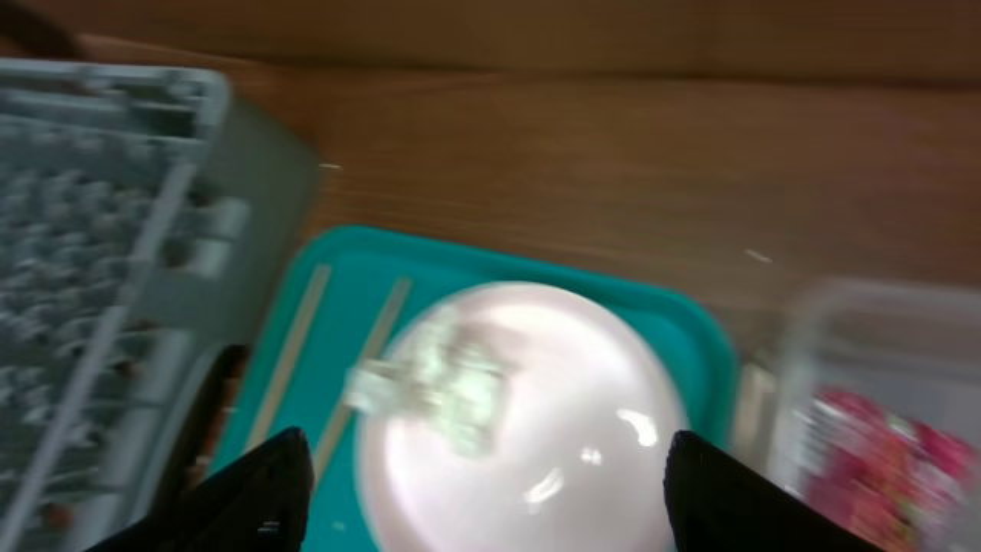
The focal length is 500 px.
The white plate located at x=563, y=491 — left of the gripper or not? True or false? False
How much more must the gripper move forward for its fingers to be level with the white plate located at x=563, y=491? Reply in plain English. The axial distance from the jaws to the white plate located at x=563, y=491 is 129 millimeters.
